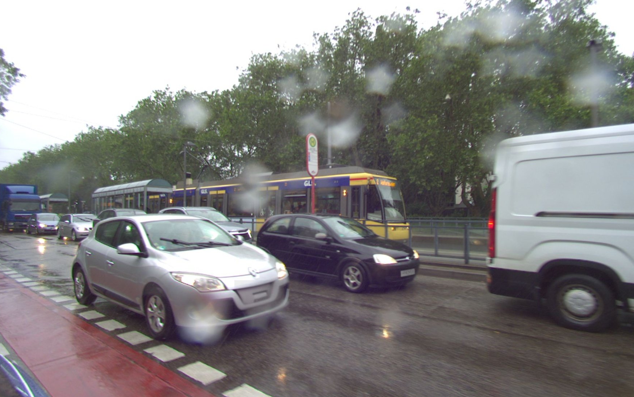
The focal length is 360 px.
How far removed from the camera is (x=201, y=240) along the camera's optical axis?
6.15 meters

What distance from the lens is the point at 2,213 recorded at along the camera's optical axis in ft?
95.2

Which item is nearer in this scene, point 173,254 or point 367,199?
point 173,254

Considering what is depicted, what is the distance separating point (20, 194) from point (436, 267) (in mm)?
34832

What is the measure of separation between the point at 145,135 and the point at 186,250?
169 ft

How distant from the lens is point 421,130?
30.0 meters

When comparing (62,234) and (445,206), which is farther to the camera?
(445,206)

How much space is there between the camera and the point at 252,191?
1799 cm

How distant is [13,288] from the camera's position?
7.50 m

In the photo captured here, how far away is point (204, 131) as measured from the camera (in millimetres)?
55990

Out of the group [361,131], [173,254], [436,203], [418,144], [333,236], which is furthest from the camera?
[436,203]

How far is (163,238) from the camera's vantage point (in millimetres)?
6863

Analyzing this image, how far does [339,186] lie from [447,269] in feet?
22.2

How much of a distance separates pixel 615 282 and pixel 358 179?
10.2 m

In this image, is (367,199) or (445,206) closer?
(367,199)

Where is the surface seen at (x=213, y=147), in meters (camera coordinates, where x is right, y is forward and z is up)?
(-13.37, 46.52, 6.35)

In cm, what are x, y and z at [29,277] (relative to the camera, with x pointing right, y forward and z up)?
(-707, 876, -190)

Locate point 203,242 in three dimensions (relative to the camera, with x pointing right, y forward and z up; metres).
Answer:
(-1.77, 5.63, -0.68)

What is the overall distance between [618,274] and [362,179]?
10.3 metres

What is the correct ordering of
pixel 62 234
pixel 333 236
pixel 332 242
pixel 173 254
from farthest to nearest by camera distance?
pixel 62 234
pixel 333 236
pixel 332 242
pixel 173 254

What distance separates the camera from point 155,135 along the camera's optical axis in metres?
49.4

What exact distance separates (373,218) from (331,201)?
1943 millimetres

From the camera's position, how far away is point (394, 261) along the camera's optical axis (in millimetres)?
6528
